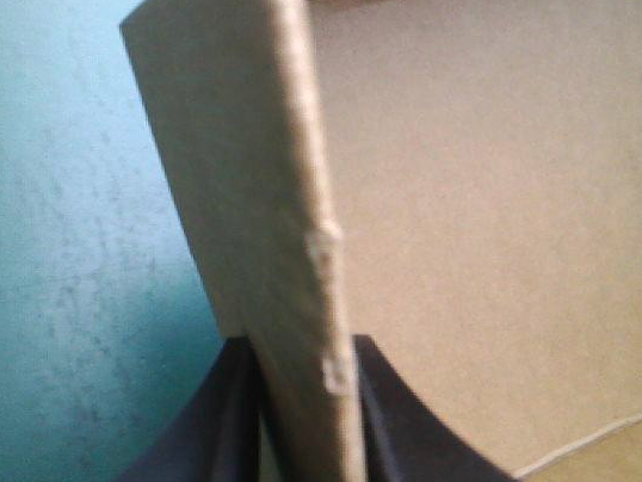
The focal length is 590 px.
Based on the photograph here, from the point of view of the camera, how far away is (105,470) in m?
0.27

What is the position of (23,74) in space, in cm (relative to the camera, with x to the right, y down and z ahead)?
(-15.8, -8.9, 30.8)

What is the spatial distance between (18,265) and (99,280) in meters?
0.04

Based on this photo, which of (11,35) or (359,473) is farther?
(11,35)

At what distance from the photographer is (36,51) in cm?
31.5

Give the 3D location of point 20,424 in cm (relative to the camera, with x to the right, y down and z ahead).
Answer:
(-13.2, 8.1, 26.0)

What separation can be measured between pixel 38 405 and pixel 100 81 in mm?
173

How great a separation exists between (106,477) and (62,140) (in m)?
0.17

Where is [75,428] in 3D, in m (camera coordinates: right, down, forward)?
(-0.111, 0.085, 0.267)

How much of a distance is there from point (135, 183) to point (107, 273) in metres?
0.05

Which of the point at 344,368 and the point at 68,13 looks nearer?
the point at 344,368

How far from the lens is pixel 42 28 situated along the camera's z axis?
32.0 centimetres

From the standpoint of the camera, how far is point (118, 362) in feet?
0.93

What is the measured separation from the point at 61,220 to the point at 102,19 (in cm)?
12.5

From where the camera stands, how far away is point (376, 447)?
0.08m

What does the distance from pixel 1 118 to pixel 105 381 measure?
145 millimetres

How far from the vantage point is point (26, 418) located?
261 millimetres

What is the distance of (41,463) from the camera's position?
258 millimetres

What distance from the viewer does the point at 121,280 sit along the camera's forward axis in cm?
29.4

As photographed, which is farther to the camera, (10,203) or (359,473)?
(10,203)

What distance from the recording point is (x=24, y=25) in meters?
0.32
